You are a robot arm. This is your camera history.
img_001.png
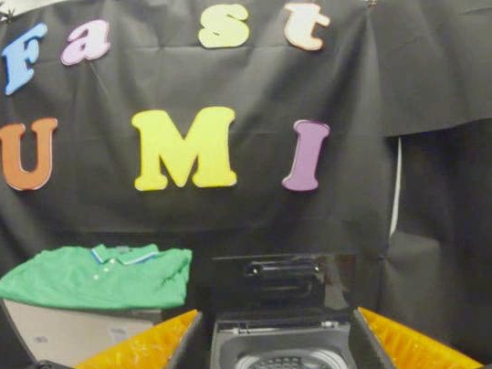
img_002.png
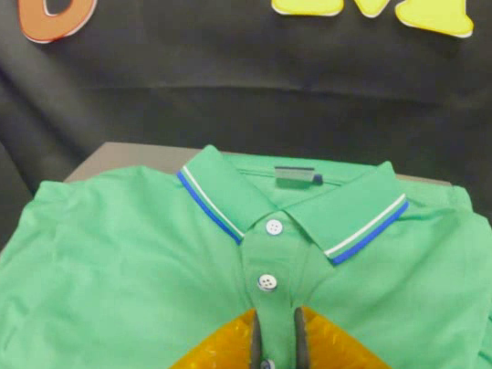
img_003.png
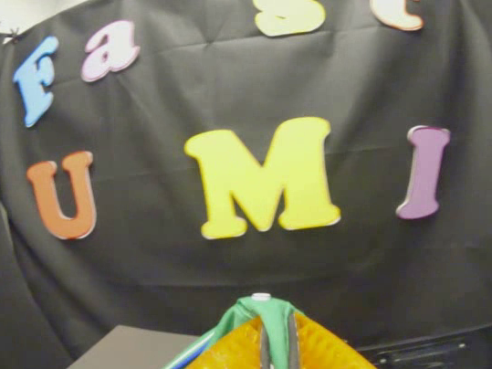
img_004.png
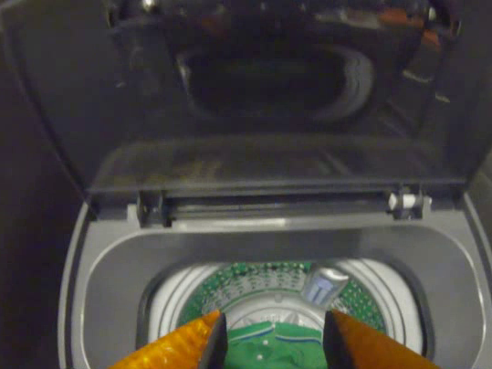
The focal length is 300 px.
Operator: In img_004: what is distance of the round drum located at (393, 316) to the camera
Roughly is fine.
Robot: The camera is 0.23 m from the round drum located at (393, 316).
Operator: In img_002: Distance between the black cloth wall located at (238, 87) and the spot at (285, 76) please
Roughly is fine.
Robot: That's roughly 0.10 m.
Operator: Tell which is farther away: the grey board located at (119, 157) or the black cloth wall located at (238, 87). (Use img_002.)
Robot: the black cloth wall
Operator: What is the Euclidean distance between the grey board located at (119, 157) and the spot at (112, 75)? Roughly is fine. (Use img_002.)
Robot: Approximately 0.39 m.
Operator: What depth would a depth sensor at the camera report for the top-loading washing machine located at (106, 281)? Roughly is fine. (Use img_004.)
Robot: I'd estimate 0.21 m.
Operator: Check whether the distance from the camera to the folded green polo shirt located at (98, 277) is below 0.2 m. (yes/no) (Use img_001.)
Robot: no
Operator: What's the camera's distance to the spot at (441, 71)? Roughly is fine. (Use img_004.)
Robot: Maybe 0.15 m.
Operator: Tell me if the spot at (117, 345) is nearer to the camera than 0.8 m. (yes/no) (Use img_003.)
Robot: yes
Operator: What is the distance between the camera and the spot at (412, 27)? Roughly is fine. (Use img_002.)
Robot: Around 0.41 m.
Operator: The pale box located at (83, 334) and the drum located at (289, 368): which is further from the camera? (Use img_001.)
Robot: Looks like the drum.
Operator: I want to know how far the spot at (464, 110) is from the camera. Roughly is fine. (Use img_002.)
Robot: Roughly 0.52 m from the viewpoint.
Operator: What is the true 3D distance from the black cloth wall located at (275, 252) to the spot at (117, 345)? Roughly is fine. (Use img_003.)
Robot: Straight line: 0.48 m.
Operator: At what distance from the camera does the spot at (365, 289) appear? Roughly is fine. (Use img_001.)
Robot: 1.11 m.
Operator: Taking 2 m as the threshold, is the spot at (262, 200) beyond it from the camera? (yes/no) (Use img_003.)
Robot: no
